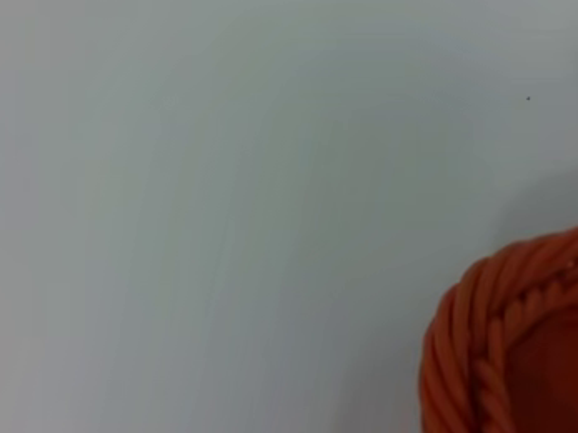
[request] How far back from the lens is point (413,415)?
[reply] about 283 mm
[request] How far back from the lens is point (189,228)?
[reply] about 299 mm
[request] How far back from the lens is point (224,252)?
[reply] about 298 mm
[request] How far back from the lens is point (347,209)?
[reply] about 312 mm
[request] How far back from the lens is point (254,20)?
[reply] about 341 mm
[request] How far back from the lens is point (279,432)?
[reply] about 275 mm
